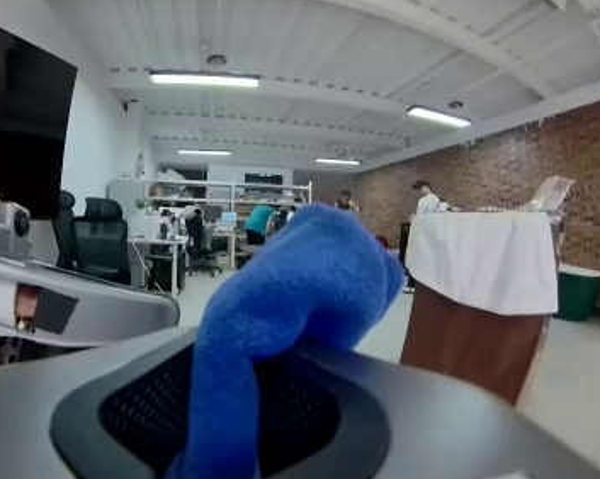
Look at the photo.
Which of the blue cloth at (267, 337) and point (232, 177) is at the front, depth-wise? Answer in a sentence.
It looks like the blue cloth at (267, 337) is nearer.
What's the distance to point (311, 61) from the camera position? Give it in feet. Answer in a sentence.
I'd estimate 8.7 ft.
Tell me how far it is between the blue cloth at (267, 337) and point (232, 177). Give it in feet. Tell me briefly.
About 15.6 ft.
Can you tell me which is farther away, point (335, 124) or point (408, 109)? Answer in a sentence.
Point (335, 124) is farther.
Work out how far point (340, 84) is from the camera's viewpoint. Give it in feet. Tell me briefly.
About 10.6 ft from the camera.
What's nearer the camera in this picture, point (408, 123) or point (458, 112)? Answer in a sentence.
I'd say point (458, 112).
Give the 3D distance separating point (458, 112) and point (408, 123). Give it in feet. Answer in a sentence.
I get 3.7 ft.
